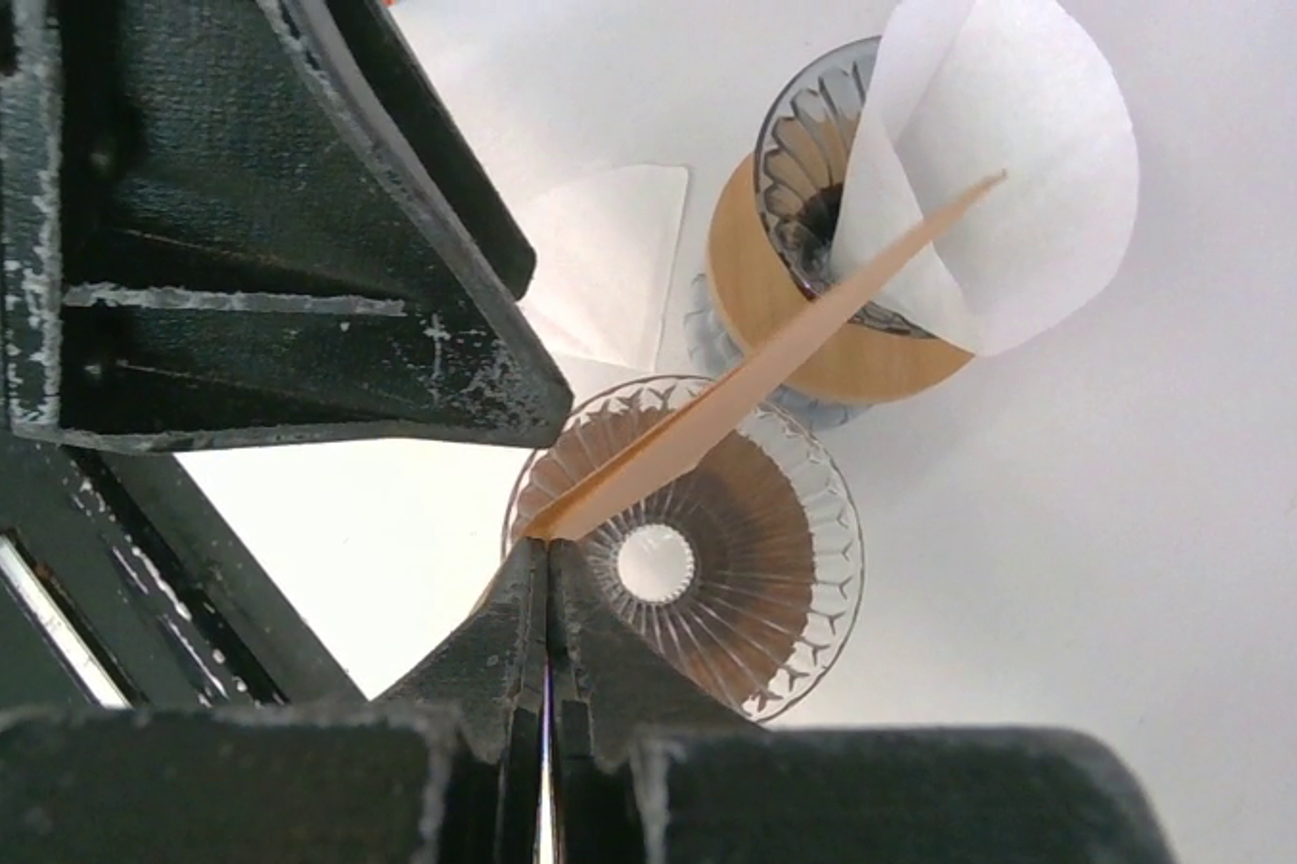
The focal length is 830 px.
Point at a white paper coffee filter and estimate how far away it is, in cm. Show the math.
Position in the image: (993, 96)
Endpoints: (855, 143), (1136, 203)
Apparent size = sqrt((1136 - 855)**2 + (203 - 143)**2) = 287 px
Real size ~ 8.6 cm
Depth = focal length * real size / apparent size = 830 * 8.6 / 287 = 24.9 cm
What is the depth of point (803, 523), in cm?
26.0
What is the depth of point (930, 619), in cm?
40.7
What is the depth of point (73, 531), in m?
0.413
